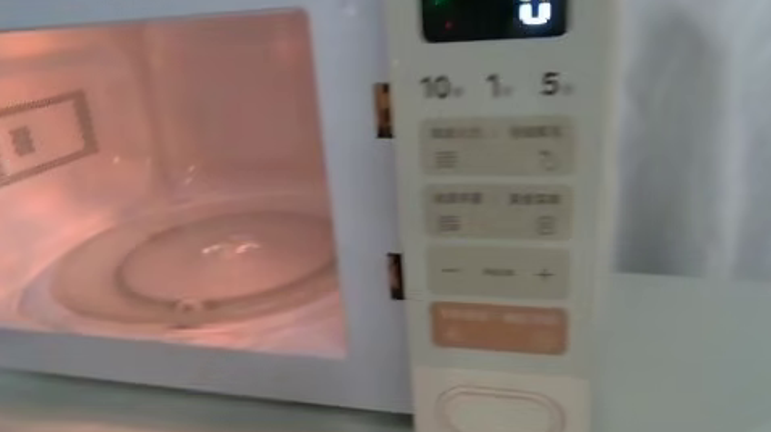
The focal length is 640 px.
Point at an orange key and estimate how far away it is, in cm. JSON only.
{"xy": [497, 329], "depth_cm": 27.3}
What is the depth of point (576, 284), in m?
0.256
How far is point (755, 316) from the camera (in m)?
0.437
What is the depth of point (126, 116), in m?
0.564
